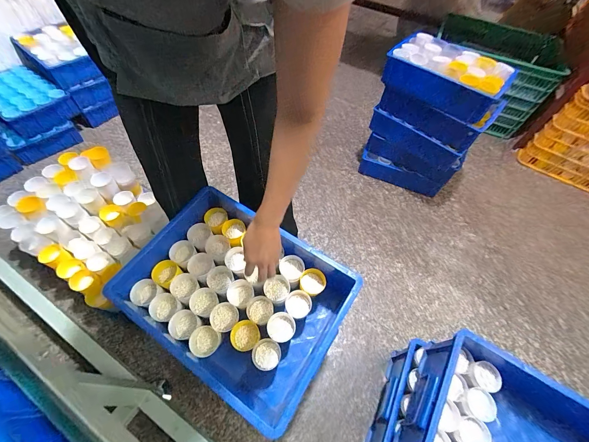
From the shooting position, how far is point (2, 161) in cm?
116.5

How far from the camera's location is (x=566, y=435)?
2.085 ft

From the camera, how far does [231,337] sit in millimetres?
618

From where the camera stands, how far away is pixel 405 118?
1061mm

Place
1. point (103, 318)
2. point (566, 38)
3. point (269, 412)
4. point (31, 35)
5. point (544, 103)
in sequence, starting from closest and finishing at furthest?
point (269, 412), point (103, 318), point (31, 35), point (544, 103), point (566, 38)

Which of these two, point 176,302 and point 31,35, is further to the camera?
point 31,35

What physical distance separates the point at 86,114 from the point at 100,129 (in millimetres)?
85

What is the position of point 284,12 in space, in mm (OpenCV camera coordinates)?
(-10, -207, 267)

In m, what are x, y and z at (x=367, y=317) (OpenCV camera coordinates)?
(0.265, 0.350, 0.980)

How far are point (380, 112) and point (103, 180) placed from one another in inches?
41.96

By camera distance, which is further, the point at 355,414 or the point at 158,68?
the point at 355,414

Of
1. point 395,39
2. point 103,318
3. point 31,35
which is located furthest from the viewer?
point 395,39

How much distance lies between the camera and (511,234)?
47.83 inches

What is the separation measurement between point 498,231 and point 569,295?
0.337m

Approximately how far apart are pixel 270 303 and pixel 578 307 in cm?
122.2

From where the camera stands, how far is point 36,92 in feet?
3.951

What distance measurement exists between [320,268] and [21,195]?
0.984 metres

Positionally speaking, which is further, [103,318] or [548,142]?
[548,142]

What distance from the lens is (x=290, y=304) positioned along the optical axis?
670mm

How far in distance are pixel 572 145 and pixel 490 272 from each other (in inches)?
32.10

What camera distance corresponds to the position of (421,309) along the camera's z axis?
1.002 m

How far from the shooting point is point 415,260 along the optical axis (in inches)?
43.62

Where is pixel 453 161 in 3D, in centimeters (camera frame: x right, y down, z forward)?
(62.7, -23.4, 106.3)
